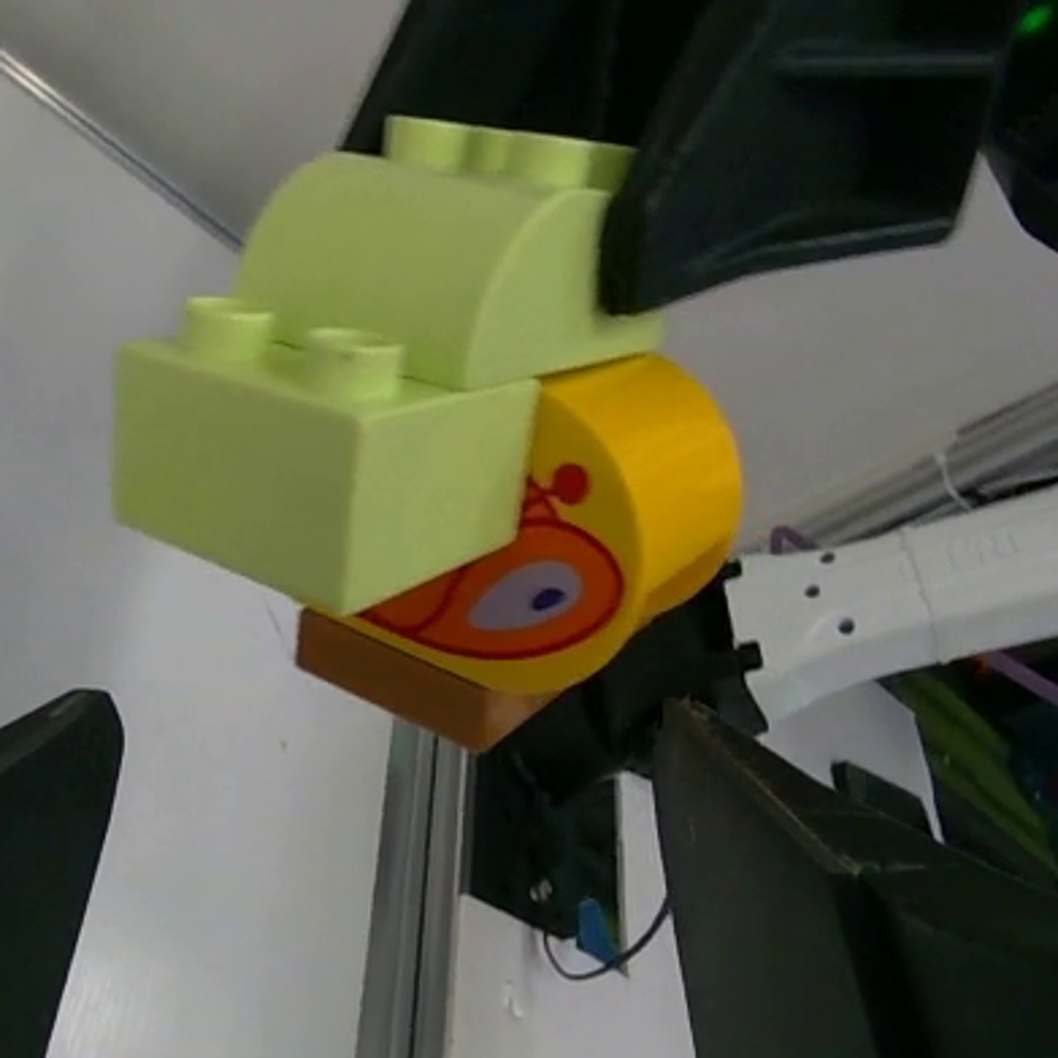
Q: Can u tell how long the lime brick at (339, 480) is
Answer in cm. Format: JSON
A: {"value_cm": 4.2}
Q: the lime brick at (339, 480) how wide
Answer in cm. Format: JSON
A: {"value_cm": 2.5}
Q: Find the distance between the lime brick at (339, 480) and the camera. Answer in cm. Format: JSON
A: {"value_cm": 9.2}
